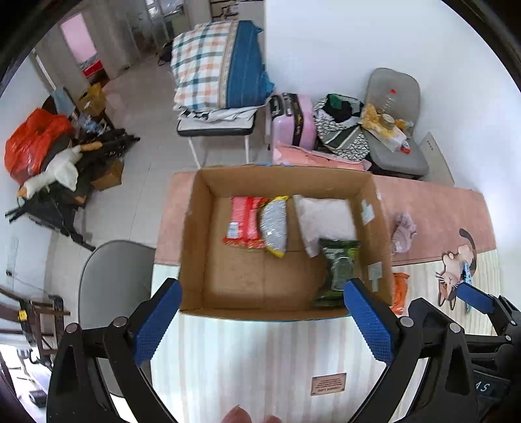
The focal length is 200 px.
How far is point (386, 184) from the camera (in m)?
0.466
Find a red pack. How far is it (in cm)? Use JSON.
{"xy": [243, 232], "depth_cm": 38.6}
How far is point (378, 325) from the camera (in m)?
0.071
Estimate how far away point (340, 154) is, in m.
0.947
